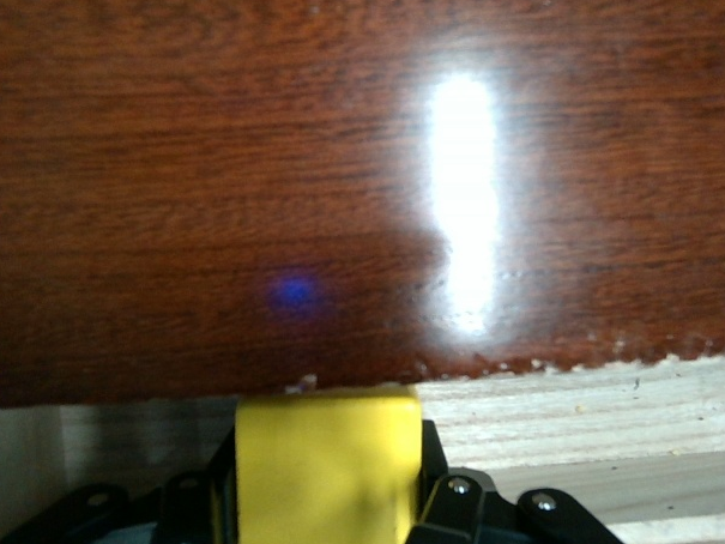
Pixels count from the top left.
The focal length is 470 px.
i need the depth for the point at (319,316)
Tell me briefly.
The point at (319,316) is at a depth of 84 mm.
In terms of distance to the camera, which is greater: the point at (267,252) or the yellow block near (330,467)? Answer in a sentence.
Of the point at (267,252) and the yellow block near (330,467), the camera is farther from the yellow block near (330,467).
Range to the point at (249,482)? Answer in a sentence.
The camera's distance to the point at (249,482) comes out to 126 mm.
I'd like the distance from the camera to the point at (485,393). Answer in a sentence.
The estimated depth of the point at (485,393) from the camera is 179 mm.
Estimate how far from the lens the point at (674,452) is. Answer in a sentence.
The range from the camera to the point at (674,452) is 186 mm.
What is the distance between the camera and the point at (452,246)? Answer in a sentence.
The point at (452,246) has a depth from the camera of 85 mm.
